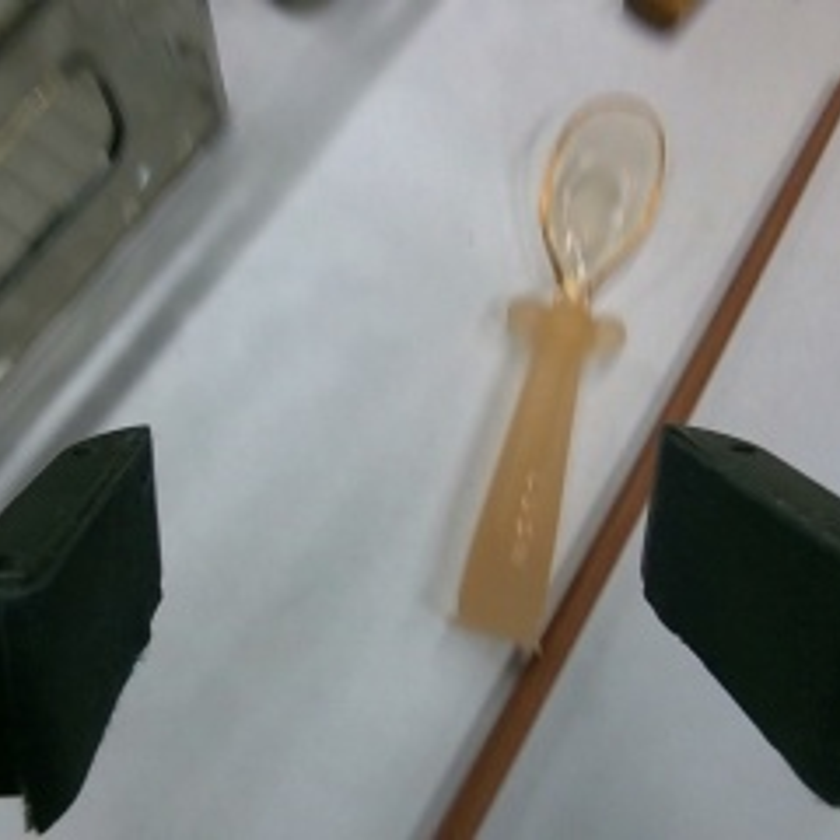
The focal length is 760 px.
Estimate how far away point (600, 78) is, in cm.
20.0
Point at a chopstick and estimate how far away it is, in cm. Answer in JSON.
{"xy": [470, 810], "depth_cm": 16.3}
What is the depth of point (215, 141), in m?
0.194
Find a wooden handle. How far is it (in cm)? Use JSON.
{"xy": [509, 561], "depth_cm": 16.4}
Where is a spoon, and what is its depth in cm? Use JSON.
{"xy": [603, 173], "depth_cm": 19.5}
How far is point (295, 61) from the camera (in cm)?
19.9
